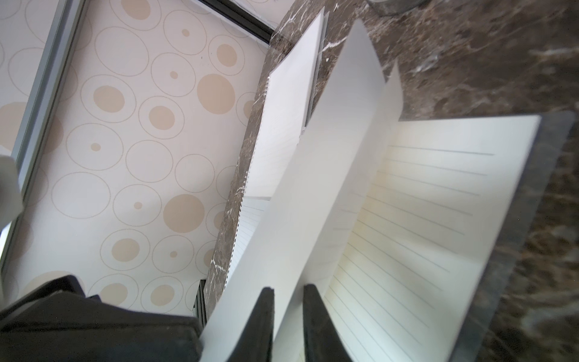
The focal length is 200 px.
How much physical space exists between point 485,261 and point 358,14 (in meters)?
0.24

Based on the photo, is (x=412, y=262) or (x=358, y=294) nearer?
(x=412, y=262)

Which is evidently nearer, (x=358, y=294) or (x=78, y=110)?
(x=358, y=294)

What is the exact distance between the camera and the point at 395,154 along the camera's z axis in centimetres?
13.9

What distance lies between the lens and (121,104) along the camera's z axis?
49.9cm

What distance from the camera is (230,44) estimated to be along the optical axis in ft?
1.97

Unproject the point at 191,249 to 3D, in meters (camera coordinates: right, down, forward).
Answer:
(-0.284, 0.194, 0.597)

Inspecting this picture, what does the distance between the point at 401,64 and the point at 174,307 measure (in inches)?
29.18

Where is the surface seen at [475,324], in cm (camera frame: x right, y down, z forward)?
(8.0, 5.7, 8.6)

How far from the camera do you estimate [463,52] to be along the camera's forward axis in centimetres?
11.7

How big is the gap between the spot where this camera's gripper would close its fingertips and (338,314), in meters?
0.07

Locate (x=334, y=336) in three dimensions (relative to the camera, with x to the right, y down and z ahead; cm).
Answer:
(1.5, 4.7, 6.5)

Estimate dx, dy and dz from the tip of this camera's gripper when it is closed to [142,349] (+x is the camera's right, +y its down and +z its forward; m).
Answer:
(-0.062, 0.016, -0.010)

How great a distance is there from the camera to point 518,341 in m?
0.07

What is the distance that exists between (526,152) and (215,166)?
0.61 metres

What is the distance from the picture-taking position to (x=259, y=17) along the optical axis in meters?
0.58

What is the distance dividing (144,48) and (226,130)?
0.874 feet

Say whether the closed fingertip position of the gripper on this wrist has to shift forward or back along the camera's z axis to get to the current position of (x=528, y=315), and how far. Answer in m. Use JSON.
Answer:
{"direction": "back", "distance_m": 0.021}

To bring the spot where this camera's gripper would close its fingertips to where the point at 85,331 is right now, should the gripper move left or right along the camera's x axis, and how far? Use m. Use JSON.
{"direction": "left", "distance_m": 0.088}

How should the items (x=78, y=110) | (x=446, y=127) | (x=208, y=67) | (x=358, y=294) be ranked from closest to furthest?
(x=446, y=127) < (x=358, y=294) < (x=78, y=110) < (x=208, y=67)

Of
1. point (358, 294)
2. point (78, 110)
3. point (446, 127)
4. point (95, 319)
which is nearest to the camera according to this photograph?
point (95, 319)

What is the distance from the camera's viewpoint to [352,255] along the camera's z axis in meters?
0.15

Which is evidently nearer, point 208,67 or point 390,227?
point 390,227

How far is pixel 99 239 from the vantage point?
500 millimetres

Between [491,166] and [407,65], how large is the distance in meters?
0.09

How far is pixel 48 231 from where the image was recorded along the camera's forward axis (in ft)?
1.50

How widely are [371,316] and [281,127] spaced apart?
0.26 metres
